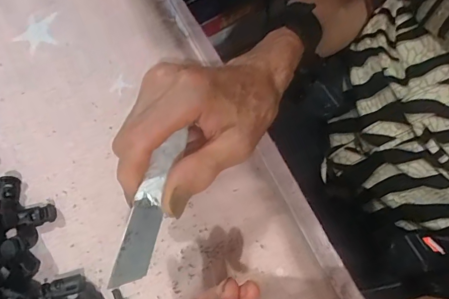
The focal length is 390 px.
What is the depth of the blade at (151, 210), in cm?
22.6
